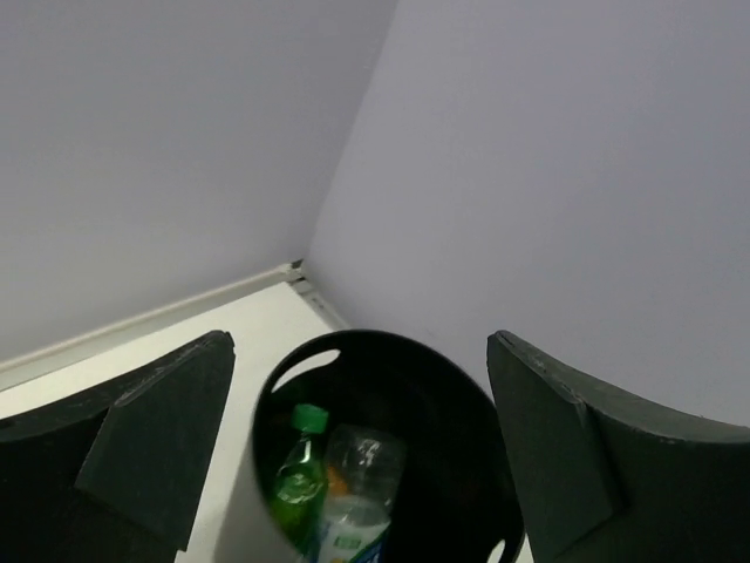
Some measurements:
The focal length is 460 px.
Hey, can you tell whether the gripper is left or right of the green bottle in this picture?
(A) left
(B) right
(B) right
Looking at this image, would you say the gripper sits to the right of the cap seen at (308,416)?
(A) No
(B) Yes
(B) Yes
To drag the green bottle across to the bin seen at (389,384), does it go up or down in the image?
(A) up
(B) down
(A) up
